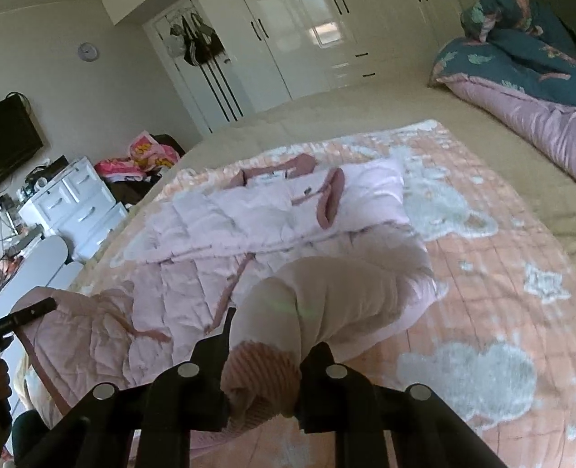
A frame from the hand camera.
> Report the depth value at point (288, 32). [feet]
6.9 feet
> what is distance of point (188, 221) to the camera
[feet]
1.7 feet
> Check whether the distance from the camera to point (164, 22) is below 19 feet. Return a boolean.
true
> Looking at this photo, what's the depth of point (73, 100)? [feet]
5.3 feet
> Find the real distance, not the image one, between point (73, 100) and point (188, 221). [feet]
7.3 feet
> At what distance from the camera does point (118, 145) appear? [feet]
6.9 feet
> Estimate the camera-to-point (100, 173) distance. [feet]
5.4 feet
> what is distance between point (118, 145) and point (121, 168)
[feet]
1.9 feet
